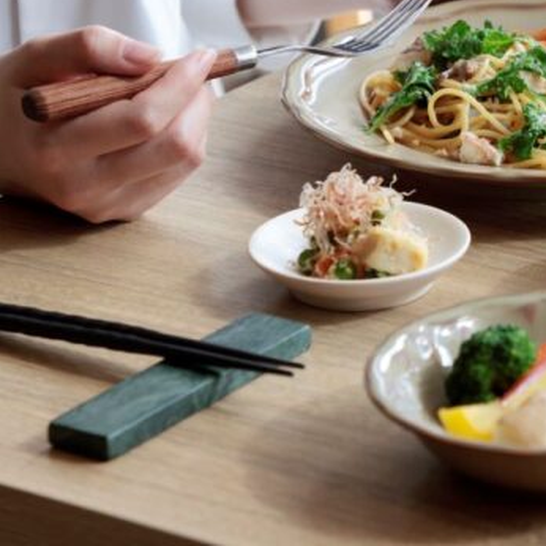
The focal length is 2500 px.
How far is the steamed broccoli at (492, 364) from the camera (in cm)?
90.5
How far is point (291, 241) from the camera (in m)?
1.027
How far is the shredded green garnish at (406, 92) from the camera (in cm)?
118.3
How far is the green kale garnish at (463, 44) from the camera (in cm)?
121.7
